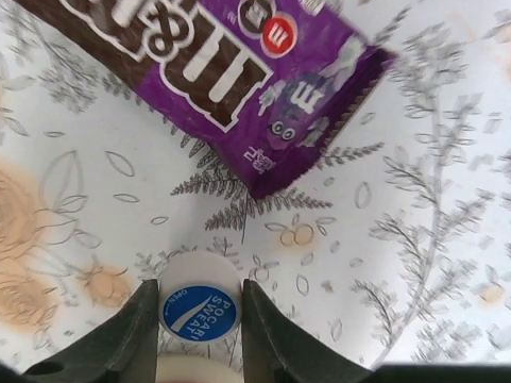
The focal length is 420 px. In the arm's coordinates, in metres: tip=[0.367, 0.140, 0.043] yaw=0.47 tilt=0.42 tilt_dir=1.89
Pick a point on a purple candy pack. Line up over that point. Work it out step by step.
Purple candy pack: pixel (247, 61)
Spot straight below the gripper: (202, 290)
Gap right in the image ≈ 0.013 m
Gap up in the image ≈ 0.075 m
Image right, in the arm's axes = (cos(yaw), sin(yaw)) = (cos(0.47), sin(0.47)) = (0.892, 0.453)
Image up, in the arm's axes = (-sin(yaw), cos(yaw)) = (-0.453, 0.892)
Move = gap right × image right + gap up × image up = 0.013 × (0.892, 0.453) + 0.075 × (-0.453, 0.892) = (-0.022, 0.073) m
Target = tip + move = (0.367, 0.140) + (-0.022, 0.073) = (0.345, 0.213) m
Length of the move = √((-0.022)² + 0.073²) = 0.076 m
Lined up already (within 0.02 m)? 0.076 ≥ 0.02, so no
